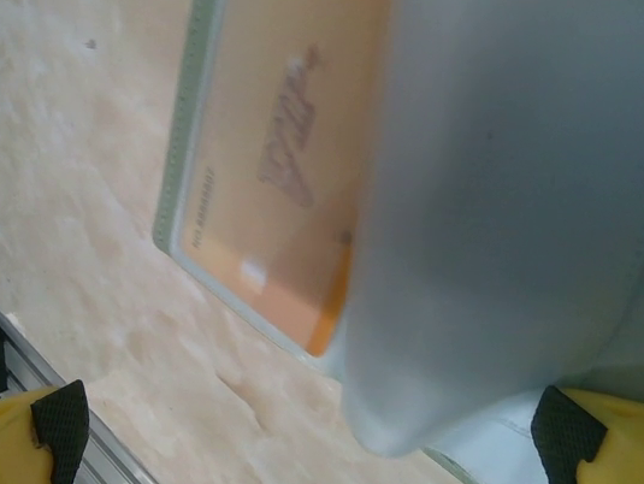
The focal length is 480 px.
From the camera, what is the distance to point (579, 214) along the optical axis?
0.291ft

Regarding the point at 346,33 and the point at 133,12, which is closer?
the point at 346,33

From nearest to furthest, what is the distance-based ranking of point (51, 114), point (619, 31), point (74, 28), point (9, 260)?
1. point (619, 31)
2. point (74, 28)
3. point (51, 114)
4. point (9, 260)

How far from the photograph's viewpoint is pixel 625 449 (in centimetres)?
7.0

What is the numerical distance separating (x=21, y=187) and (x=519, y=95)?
0.718ft

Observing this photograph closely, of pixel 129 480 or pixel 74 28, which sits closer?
pixel 74 28

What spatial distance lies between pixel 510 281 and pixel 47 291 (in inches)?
8.63

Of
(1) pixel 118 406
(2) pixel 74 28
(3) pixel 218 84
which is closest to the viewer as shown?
(3) pixel 218 84

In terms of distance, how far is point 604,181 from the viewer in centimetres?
8.6

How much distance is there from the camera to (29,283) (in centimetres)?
23.9

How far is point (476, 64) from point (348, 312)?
6.2 centimetres

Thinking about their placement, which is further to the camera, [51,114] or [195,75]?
[51,114]

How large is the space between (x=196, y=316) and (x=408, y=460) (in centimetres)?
8.2

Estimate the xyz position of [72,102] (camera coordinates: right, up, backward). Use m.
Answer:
(-0.093, 0.052, -0.171)

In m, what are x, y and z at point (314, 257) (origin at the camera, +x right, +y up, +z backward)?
(-0.002, -0.004, -0.116)

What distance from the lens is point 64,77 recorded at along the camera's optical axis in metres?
0.171

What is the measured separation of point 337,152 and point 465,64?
0.032 meters

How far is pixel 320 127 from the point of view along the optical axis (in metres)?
0.106

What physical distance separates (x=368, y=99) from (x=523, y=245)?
0.138 feet

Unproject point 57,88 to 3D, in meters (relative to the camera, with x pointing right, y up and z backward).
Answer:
(-0.101, 0.059, -0.175)

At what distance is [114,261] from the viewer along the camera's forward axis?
18.4 centimetres

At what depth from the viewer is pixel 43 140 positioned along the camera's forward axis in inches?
7.52

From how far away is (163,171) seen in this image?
15.2 cm
